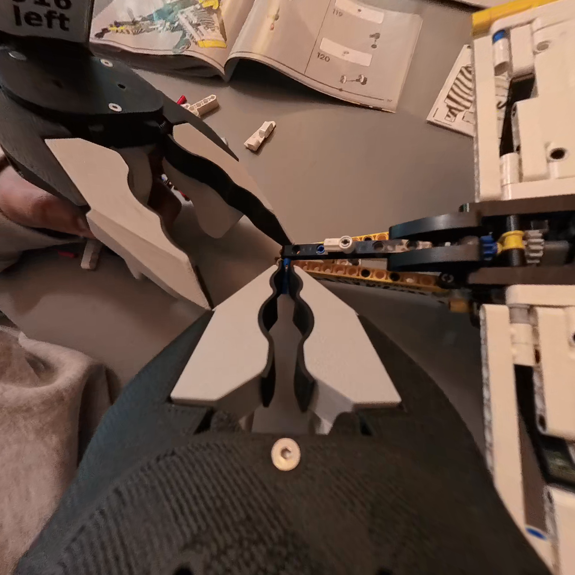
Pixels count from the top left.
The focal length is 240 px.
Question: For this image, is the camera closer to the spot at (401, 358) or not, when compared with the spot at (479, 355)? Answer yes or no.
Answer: Yes

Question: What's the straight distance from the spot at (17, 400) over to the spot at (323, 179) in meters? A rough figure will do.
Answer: Approximately 0.27 m.

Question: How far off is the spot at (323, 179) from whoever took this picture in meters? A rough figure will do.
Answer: 0.22 m or so.

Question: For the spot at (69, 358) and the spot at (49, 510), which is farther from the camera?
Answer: The spot at (69, 358) is more distant.

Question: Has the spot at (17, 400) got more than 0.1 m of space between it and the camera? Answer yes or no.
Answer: Yes

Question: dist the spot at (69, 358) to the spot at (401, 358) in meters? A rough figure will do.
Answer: 0.24 m or so.

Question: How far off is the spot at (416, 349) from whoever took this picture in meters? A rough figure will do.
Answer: Looks like 0.18 m.

